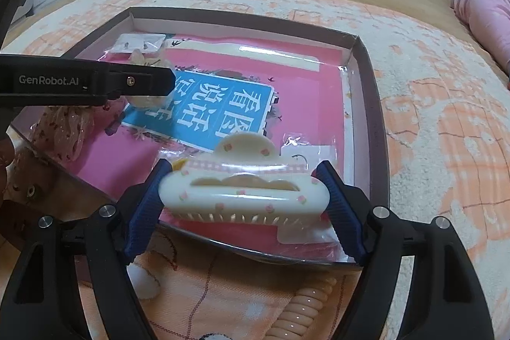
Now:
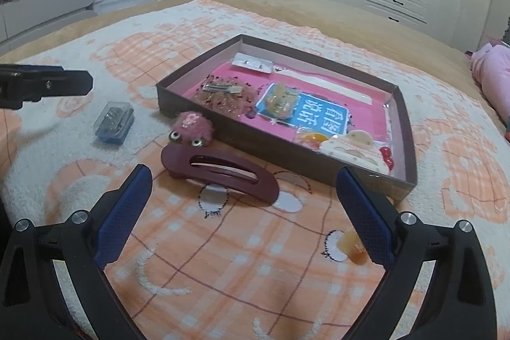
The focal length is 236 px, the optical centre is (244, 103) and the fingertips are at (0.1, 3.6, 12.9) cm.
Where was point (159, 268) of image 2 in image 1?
out of view
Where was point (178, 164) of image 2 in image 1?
[8, 232]
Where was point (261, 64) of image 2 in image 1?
[145, 43]
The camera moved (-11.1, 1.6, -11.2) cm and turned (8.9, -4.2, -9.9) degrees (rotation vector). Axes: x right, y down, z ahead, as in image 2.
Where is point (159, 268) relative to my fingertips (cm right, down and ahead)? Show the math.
In image 1: out of view, so can't triangulate
Depth by eye ≈ 12.6 cm
Right of the camera ≈ -5.9 cm
Down from the camera ≈ 11.5 cm
Offset = (right, down, depth) − fingertips = (-5.9, 11.5, 12.6) − (0.1, 3.6, 12.9) = (-6.0, 7.9, -0.3) cm
Would closing now pinch that exact spot? no
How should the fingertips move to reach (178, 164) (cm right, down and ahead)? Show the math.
In image 1: (8, 232)
Lens distortion: too large to triangulate
Depth by eye ≈ 18.7 cm
Right of the camera ≈ -5.5 cm
Down from the camera ≈ 5.1 cm
Offset = (right, down, depth) − fingertips = (-5.5, 5.1, 18.7) − (0.1, 3.6, 12.9) = (-5.6, 1.5, 5.8) cm
Would closing now pinch that exact spot? no
